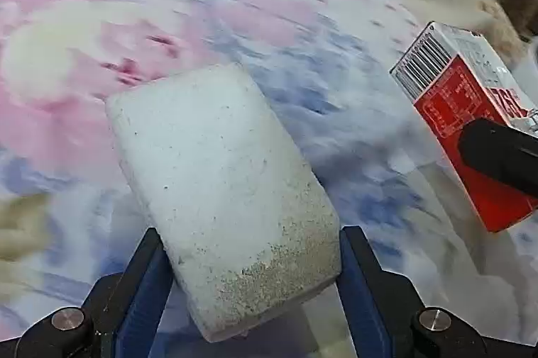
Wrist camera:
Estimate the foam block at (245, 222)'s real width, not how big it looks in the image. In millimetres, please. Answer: 46 mm
